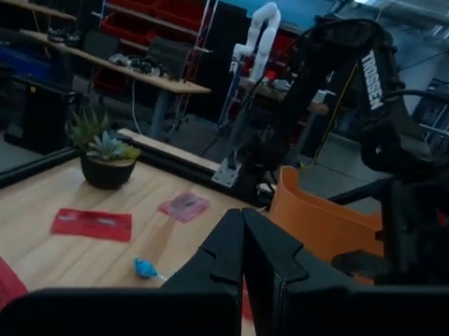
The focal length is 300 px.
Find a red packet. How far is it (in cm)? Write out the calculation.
Location: (94, 224)
Edges: (54, 221), (131, 228)
Size in the image = √((131 − 54)² + (228 − 221)²) = 77 px
Actual size ≈ 11.2 cm
Distance = focal length × actual size / size in the image = 300 × 11.2 / 77 = 43.6 cm
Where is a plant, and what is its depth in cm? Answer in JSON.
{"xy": [108, 149], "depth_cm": 52.1}
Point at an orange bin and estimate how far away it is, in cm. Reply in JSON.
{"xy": [335, 230], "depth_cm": 48.1}
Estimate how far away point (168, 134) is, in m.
3.414
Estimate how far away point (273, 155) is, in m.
0.652
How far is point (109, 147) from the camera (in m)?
0.523
